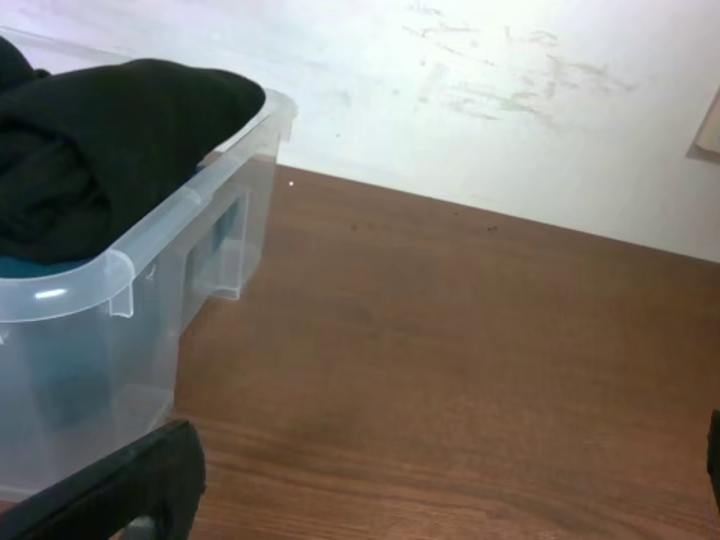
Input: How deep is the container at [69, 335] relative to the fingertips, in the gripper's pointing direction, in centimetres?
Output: About 7.4 centimetres, forward only.
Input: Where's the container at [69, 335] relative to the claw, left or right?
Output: Going by the photo, left.
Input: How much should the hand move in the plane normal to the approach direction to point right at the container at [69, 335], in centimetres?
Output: It's 13.0 centimetres to the left and 2.2 centimetres down in the gripper's frame.
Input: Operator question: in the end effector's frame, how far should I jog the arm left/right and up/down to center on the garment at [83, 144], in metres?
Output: The alignment correction needed for the garment at [83, 144] in the gripper frame is 0.147 metres to the left and 0.034 metres up.
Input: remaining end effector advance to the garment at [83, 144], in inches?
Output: About 5.2 inches.
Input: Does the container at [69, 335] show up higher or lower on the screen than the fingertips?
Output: In the image, the container at [69, 335] appears higher than the fingertips.
